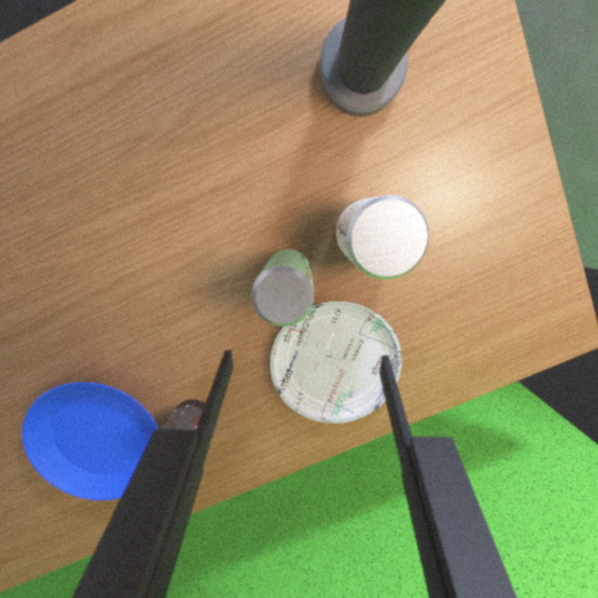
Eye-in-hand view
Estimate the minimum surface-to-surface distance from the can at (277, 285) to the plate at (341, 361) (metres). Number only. 0.021
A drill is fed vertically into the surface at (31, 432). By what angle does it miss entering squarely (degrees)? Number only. 36
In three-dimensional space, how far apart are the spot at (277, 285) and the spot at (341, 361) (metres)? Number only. 0.197
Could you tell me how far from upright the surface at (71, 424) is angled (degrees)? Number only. 90
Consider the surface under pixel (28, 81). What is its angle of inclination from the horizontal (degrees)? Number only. 0
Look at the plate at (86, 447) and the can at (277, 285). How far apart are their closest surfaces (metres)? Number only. 0.221
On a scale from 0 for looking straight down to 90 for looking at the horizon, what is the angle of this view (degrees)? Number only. 14
